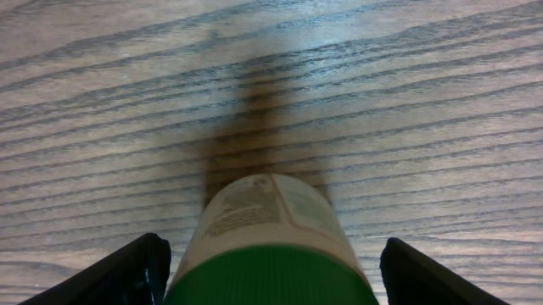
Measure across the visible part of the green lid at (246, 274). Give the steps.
True size ≈ 5.0 cm
Endpoints: (185, 274), (356, 274)
Size in the image = 356 − 185 = 171 px
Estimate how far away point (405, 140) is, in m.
0.129
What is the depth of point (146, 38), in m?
0.117
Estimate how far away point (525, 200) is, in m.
0.138
